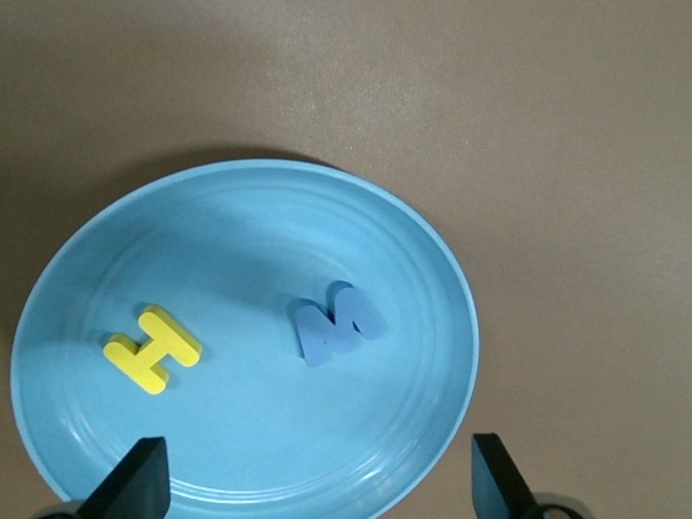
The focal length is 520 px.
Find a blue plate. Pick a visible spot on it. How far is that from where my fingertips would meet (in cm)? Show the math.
Where the fingertips would meet: at (321, 442), depth ≈ 16.4 cm
Blue plate: at (291, 451), depth ≈ 25.9 cm
Forward = object depth − fingertip depth = 25.9 − 16.4 = 9.5 cm
Right of the fingertips ≈ -2.1 cm
Down from the fingertips ≈ 3.9 cm
Straight-line distance = √(forward² + right² + down²) = √(9.5² + (-2.1)² + 3.9²) = 10.5 cm
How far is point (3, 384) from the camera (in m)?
0.221
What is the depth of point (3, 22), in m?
0.180
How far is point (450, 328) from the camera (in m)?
0.246
